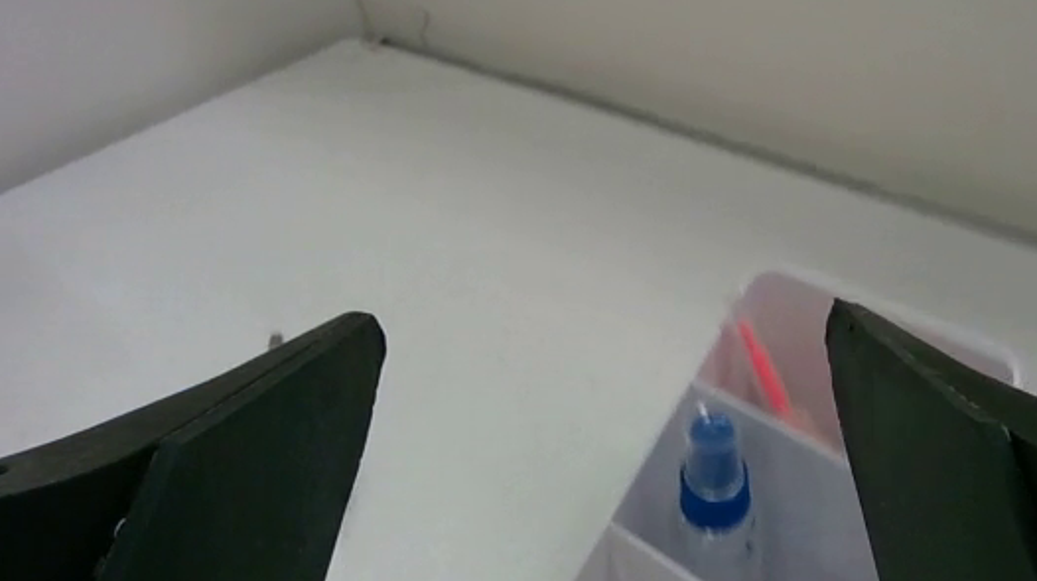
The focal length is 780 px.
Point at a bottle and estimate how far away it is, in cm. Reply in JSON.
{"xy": [716, 503], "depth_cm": 24.3}
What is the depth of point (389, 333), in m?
0.47
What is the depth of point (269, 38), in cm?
84.3
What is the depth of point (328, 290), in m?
0.51
